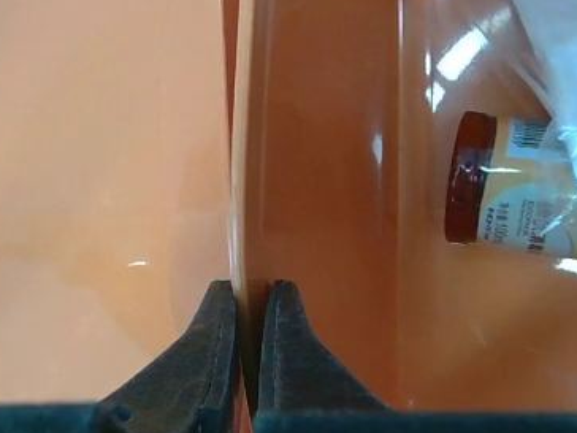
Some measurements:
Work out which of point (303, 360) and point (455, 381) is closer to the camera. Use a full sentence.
Between point (303, 360) and point (455, 381), the one closer to the camera is point (303, 360).
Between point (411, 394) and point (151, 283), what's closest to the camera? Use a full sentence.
In the comparison between point (411, 394) and point (151, 283), the closer to the camera is point (151, 283).
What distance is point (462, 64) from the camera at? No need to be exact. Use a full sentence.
In camera coordinates, point (462, 64) has a depth of 23 cm.
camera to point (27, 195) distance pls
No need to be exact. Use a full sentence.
The estimated depth of point (27, 195) from the camera is 21 cm.
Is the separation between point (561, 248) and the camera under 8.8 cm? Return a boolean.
False
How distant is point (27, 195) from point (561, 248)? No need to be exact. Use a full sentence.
Measured point to point, point (561, 248) and point (27, 195) are 18 cm apart.
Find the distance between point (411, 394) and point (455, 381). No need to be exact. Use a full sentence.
Taking depth into account, point (411, 394) and point (455, 381) are 2 cm apart.
